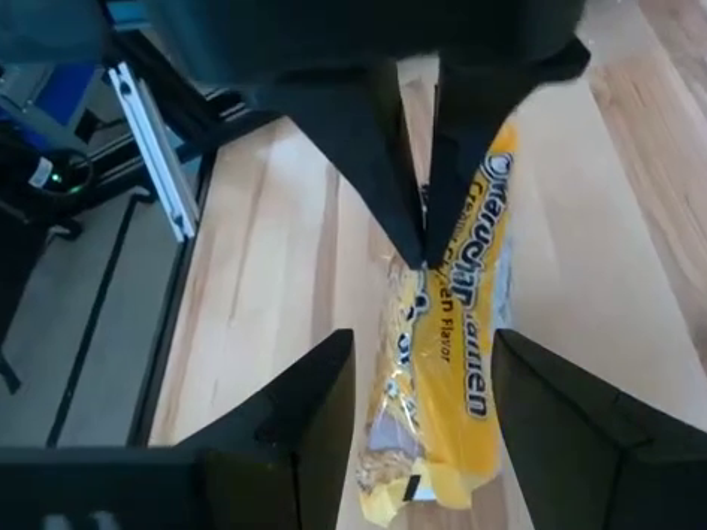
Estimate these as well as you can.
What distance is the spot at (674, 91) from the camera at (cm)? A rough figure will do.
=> 25 cm.
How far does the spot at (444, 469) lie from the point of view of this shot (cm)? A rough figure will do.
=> 13 cm.
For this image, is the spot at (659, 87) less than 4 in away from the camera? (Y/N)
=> N.
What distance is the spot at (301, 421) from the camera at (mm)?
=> 65 mm.
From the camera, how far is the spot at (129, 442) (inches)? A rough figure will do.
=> 13 in.
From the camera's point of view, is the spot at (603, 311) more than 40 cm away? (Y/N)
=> N.
